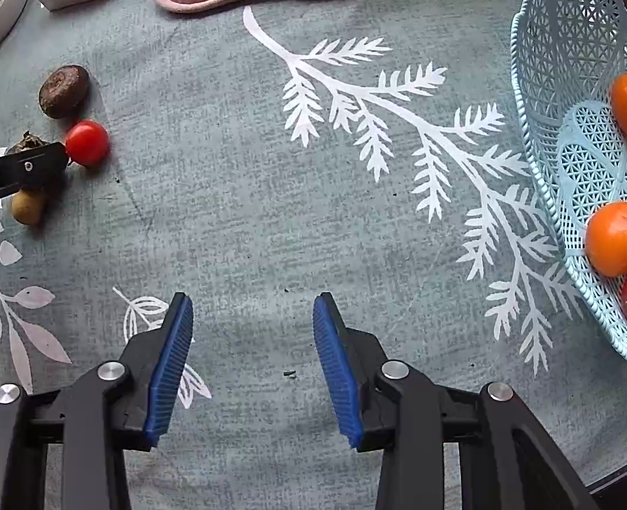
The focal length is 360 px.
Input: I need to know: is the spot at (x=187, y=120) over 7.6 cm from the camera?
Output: yes
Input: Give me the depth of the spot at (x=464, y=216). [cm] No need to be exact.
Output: 17
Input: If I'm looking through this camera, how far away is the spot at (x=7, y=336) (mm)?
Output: 178
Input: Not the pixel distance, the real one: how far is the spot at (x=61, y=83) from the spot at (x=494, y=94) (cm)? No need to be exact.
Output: 28
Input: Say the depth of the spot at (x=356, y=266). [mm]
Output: 168
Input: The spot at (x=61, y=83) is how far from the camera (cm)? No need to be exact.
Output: 18
